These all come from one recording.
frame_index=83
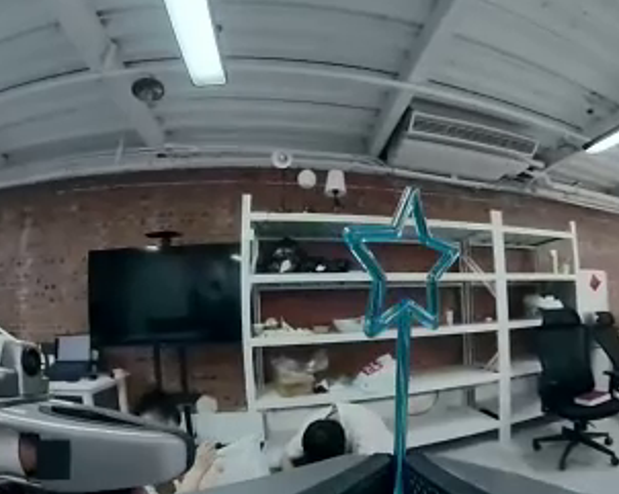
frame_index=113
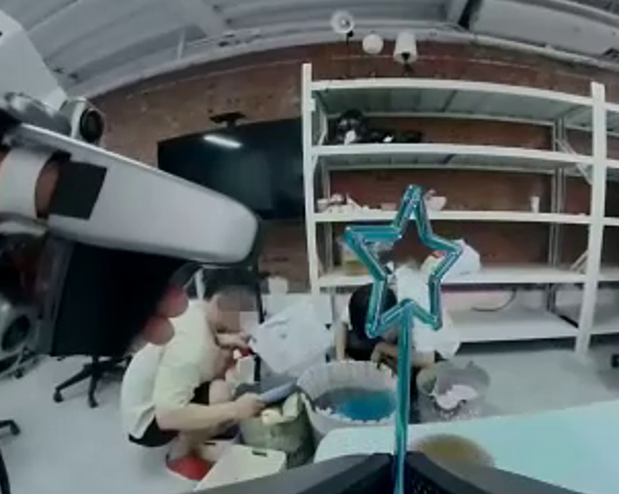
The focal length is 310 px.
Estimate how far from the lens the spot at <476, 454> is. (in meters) 0.29 meters.
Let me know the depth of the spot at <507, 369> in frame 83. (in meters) 1.97 meters.
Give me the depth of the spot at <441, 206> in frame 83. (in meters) 2.93 meters.
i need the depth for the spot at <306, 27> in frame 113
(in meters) 2.45 meters.
